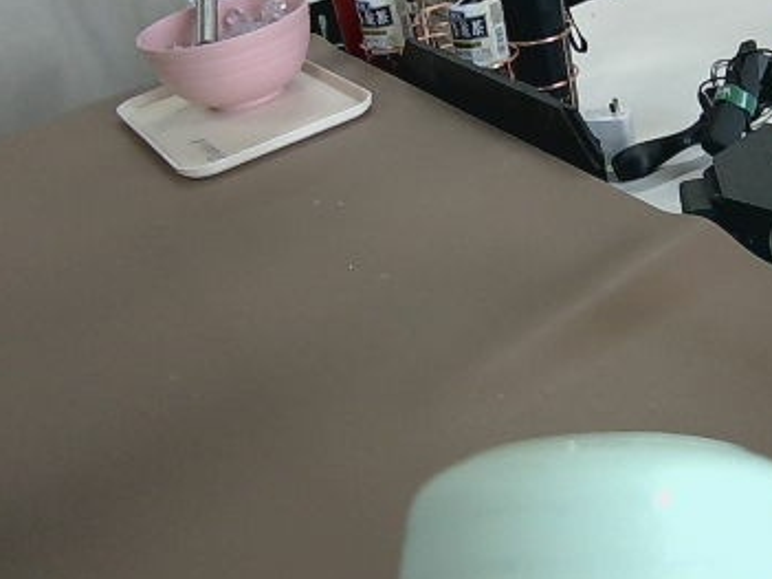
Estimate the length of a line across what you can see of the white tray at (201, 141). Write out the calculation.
True span ~ 26.2 cm
Opposite edges: (144, 138), (369, 101)
Span in the image = sqrt((369 - 144)**2 + (138 - 101)**2) = 228 px
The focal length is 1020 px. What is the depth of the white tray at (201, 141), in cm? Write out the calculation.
Distance from the camera = focal length * true span / span in the image = 1020 * 26.2 / 228 = 117.2 cm
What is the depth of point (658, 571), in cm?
11.0
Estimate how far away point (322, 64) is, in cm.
125.5
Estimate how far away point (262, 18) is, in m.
1.224
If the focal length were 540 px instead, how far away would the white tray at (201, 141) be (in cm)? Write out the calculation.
Distance from the camera = focal length * true span / span in the image = 540 * 26.2 / 228 = 62.1 cm
